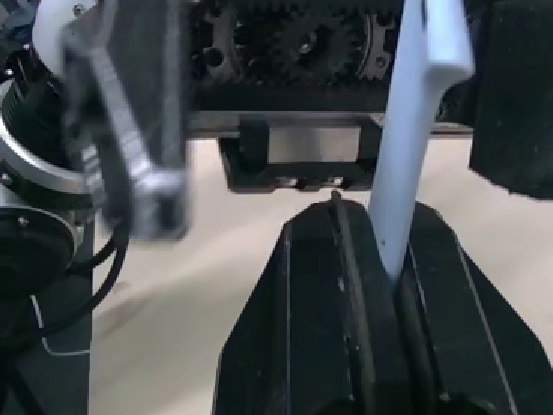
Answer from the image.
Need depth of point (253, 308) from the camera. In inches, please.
2.7
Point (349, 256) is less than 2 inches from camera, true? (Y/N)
N
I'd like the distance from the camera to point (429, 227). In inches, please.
3.0
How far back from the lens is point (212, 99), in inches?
4.6
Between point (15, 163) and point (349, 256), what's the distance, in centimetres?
21.8
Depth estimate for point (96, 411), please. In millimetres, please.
305
